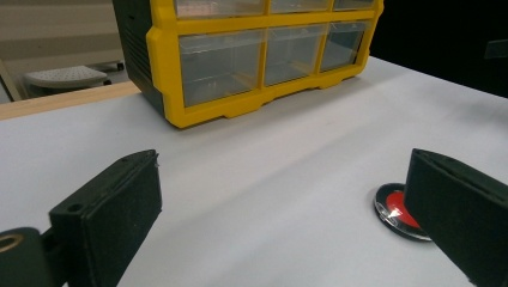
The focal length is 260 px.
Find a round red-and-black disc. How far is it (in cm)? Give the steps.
Position in the image: (395, 218)
Edges: (383, 185), (410, 239)
Size in pixels = sqrt((410 - 383)^2 + (239 - 185)^2) = 60 px
Actual size ≈ 5.4 cm
Depth = focal length * actual size / size in pixels = 260 * 5.4 / 60 = 23.4 cm
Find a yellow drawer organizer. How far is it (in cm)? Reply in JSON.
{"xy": [223, 55], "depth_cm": 30.3}
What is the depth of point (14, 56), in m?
1.06
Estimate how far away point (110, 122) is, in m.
0.31
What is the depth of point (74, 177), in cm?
23.8
